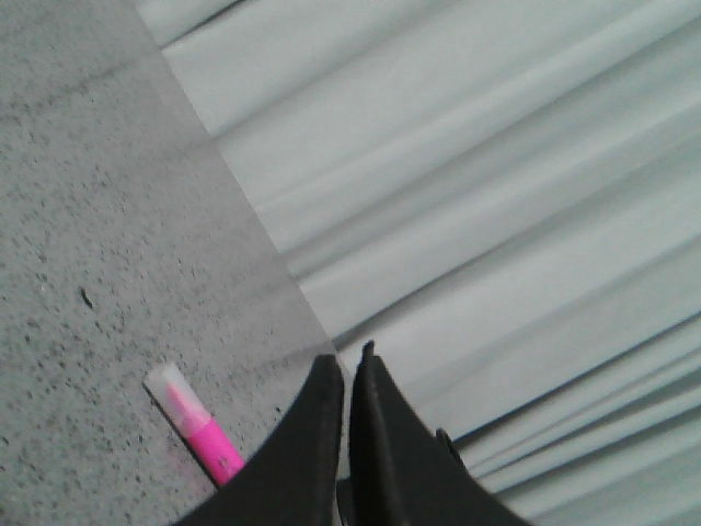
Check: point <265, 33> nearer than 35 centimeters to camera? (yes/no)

no

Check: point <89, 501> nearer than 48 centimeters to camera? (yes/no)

yes

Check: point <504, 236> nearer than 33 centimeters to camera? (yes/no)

no

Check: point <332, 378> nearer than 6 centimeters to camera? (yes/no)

no

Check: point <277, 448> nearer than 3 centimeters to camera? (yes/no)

no

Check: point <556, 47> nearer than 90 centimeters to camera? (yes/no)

yes

